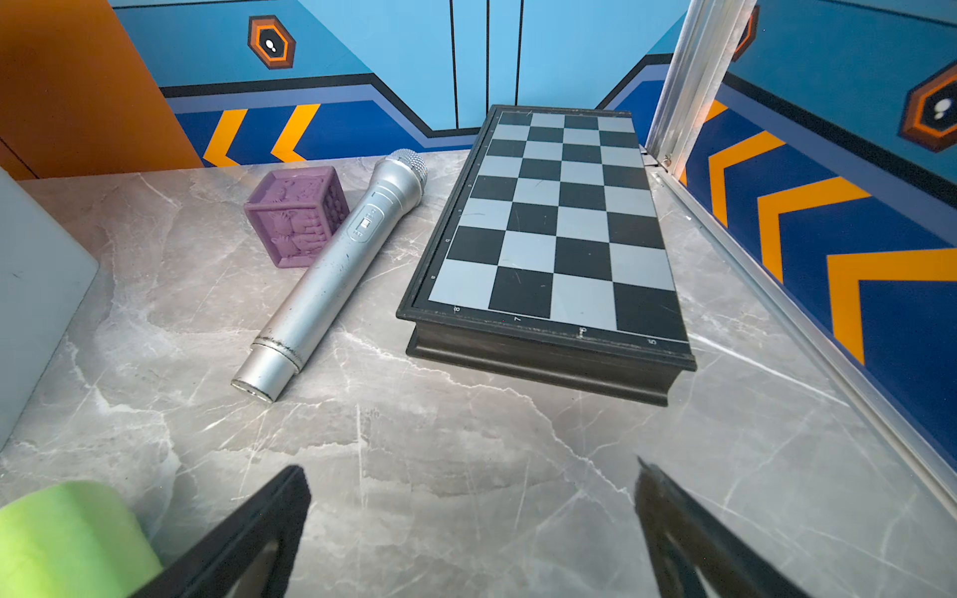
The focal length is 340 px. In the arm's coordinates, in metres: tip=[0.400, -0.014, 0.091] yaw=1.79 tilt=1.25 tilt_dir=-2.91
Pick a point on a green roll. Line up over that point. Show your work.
Green roll: at (75, 546)
Going straight down, the gripper lands at: (476, 546)
Error right in the picture ≈ -0.145 m
Error up in the picture ≈ -0.008 m
Picture right, in the arm's axes = (cos(yaw), sin(yaw)) = (cos(1.79), sin(1.79)) = (-0.217, 0.976)
Picture up, in the arm's axes = (-sin(yaw), cos(yaw)) = (-0.976, -0.217)
Move = error right × picture right + error up × picture up = -0.145 × (-0.217, 0.976) + (-0.008) × (-0.976, -0.217) = (0.039, -0.140) m
Target = tip + move = (0.400, -0.014) + (0.039, -0.140) = (0.439, -0.154) m
Distance to move = √(0.039² + (-0.140)²) = 0.145 m
Lined up already (within 0.02 m)? 0.145 ≥ 0.02, so no
